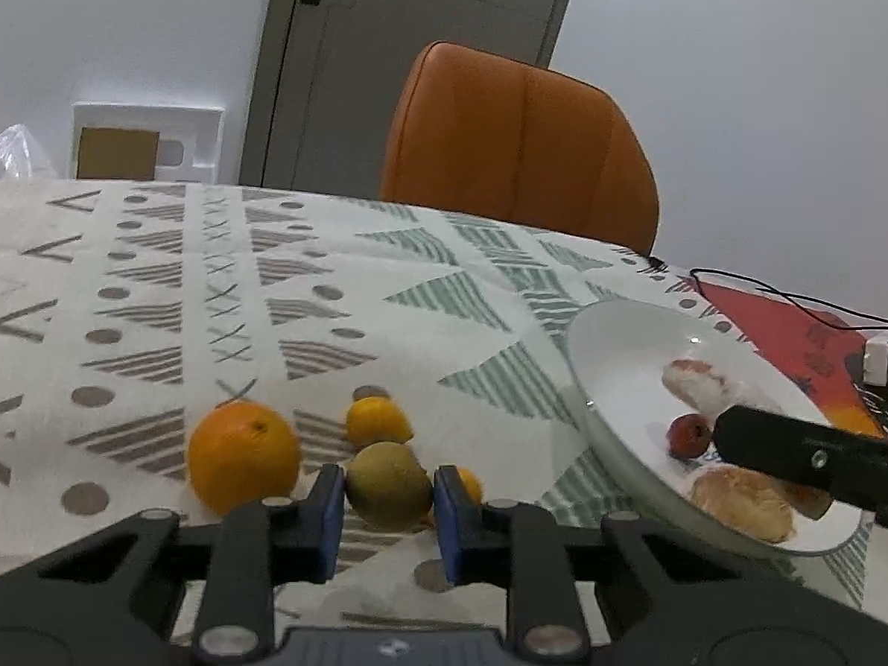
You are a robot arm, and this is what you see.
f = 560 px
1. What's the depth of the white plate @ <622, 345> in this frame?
About 32.0 centimetres.
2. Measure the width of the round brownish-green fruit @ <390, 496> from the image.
About 2.1 centimetres.
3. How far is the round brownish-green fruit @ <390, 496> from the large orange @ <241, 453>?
About 6.2 centimetres.
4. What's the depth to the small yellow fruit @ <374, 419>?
About 22.7 centimetres.
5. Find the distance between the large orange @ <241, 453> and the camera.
About 17.6 centimetres.
